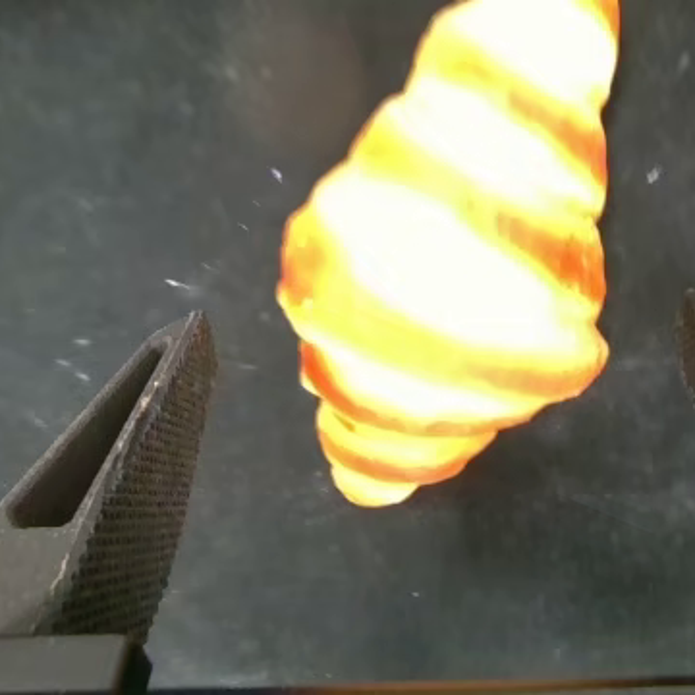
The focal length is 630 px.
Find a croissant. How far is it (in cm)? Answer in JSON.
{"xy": [441, 290], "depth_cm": 11.7}
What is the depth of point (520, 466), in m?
0.200
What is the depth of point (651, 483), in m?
0.201
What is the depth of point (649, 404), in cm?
19.2
